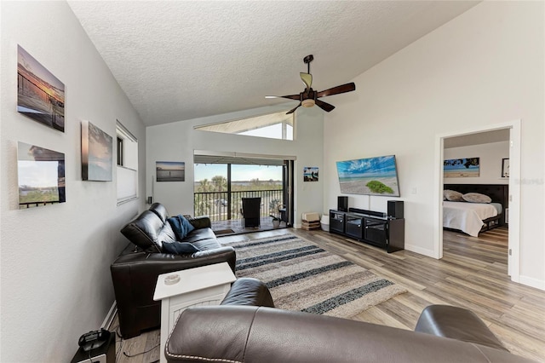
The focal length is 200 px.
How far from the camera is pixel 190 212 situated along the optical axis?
435 centimetres

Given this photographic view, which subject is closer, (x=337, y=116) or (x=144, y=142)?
(x=144, y=142)

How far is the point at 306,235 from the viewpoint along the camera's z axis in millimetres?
4625

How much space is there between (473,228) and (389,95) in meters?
3.56

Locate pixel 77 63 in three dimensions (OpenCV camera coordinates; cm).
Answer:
(-132, -80, 133)

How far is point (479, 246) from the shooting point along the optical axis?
3.76 metres

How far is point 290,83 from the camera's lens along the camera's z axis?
3.48m

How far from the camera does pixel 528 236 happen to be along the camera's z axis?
2418 mm

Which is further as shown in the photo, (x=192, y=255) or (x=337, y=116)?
(x=337, y=116)

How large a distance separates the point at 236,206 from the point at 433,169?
4.79 meters

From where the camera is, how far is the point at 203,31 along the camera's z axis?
5.31 ft

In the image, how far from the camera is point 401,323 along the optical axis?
70.6 inches

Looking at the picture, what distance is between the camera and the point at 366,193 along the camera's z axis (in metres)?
4.35

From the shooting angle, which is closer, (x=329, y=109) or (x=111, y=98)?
(x=111, y=98)

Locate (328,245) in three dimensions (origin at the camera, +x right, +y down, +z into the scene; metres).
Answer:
(1.11, 1.28, 3.89)

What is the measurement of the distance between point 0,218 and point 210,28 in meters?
1.71

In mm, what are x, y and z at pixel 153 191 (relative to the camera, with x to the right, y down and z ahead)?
(-2446, 202, 4039)

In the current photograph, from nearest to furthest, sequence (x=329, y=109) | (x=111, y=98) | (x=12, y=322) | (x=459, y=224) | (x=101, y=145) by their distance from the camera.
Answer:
1. (x=12, y=322)
2. (x=101, y=145)
3. (x=111, y=98)
4. (x=329, y=109)
5. (x=459, y=224)

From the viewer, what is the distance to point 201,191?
5.54m

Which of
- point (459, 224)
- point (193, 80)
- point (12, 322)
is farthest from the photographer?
point (459, 224)

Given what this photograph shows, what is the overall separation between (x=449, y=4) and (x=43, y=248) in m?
4.76

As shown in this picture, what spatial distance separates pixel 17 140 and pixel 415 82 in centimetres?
478

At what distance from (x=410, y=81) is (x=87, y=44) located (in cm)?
450
